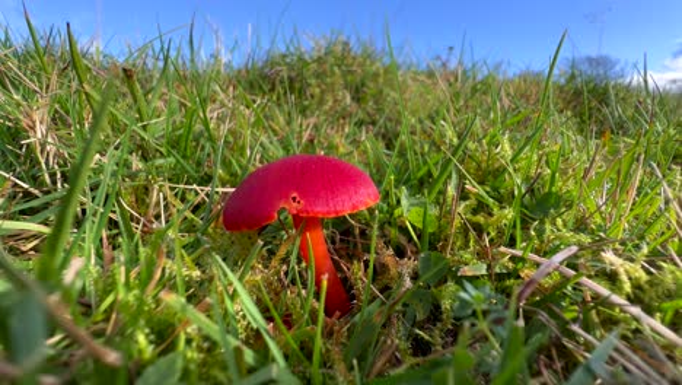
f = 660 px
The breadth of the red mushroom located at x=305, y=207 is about 1.7 inches.
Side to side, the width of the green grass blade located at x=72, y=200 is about 0.1 inches.
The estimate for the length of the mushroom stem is 1.2 inches.
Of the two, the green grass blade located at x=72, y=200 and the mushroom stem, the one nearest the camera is the green grass blade.
